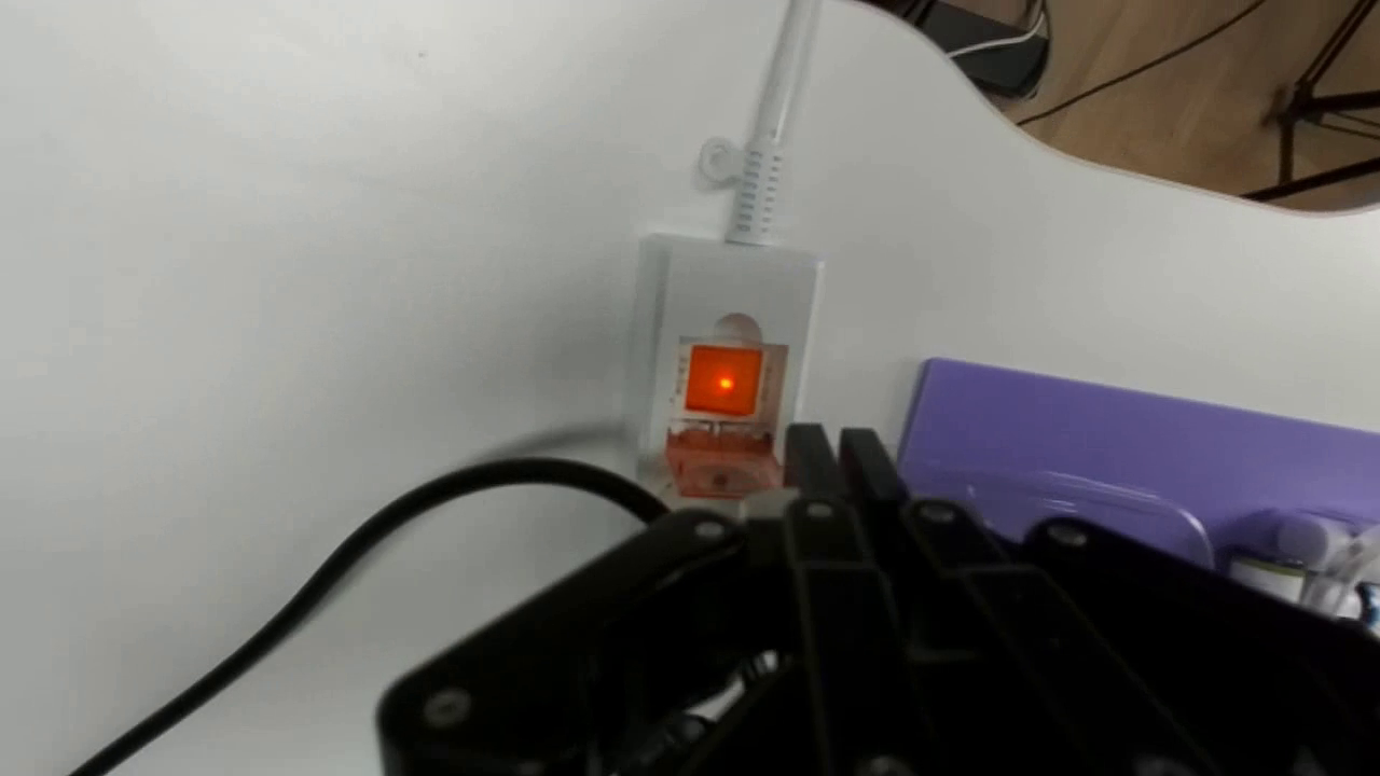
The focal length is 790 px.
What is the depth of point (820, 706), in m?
0.077
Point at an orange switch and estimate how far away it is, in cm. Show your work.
Location: (726, 368)
Opposite edges: (687, 375), (758, 384)
Size in pixels = √((758 − 687)² + (384 − 375)²) = 72 px
Real size ≈ 2.3 cm
Distance from the camera = focal length × real size / size in pixels = 790 × 2.3 / 72 = 25.2 cm
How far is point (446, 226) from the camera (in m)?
0.235
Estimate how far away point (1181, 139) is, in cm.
113.9
